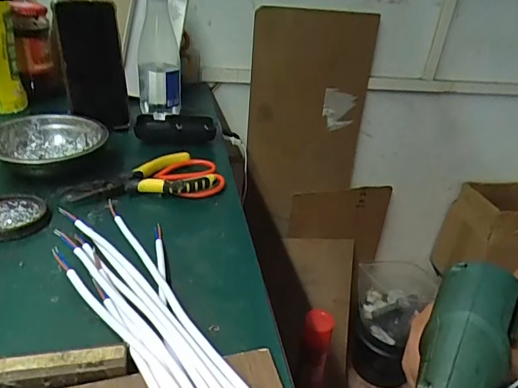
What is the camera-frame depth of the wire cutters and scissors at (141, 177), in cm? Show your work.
Edge pixels: (60, 189), (225, 185)
Physical size across the view ~ 19.0 cm
Size in pixels = sqrt((225 - 60)**2 + (189 - 185)**2) = 165 px
Focal length ~ 430 px
Distance from the camera = focal length * physical size / size in pixels = 430 * 19.0 / 165 = 49.5 cm
